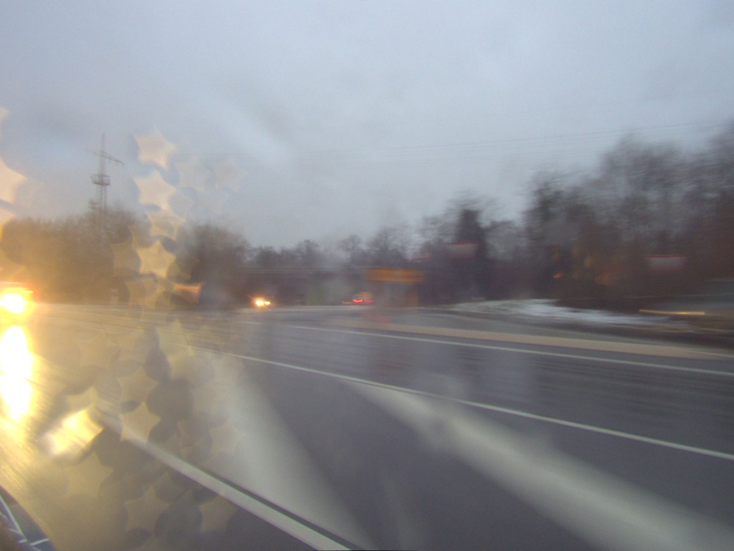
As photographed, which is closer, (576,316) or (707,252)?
(707,252)

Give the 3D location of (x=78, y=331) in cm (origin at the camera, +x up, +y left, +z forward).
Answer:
(-183, 964, 1527)

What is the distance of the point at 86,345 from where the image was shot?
11697mm

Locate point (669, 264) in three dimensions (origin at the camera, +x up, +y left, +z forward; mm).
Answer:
(411, -11285, 17108)

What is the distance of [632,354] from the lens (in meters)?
8.94

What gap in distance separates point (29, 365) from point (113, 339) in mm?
4284

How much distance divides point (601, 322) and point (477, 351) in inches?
636

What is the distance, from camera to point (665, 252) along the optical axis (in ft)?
56.1

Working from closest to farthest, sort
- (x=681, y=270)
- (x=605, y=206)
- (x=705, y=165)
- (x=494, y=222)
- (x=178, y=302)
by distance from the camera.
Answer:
(x=494, y=222)
(x=681, y=270)
(x=705, y=165)
(x=605, y=206)
(x=178, y=302)

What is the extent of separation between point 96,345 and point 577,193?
25.2 metres

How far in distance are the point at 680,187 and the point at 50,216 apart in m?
19.3

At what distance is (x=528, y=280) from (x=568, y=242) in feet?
16.8

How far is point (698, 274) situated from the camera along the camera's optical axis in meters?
16.5

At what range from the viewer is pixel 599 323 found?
2314 cm

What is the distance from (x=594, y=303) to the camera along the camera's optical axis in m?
26.3

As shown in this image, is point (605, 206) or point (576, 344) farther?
point (605, 206)

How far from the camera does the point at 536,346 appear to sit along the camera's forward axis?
10.1m

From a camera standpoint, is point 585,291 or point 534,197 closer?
point 585,291

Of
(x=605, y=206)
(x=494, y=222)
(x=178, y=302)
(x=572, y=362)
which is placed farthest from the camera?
(x=178, y=302)

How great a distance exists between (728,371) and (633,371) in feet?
4.83

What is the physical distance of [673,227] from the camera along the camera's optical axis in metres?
17.0

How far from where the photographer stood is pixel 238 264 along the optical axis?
45669mm

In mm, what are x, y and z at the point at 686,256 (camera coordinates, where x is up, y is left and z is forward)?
(663, -11679, 16776)
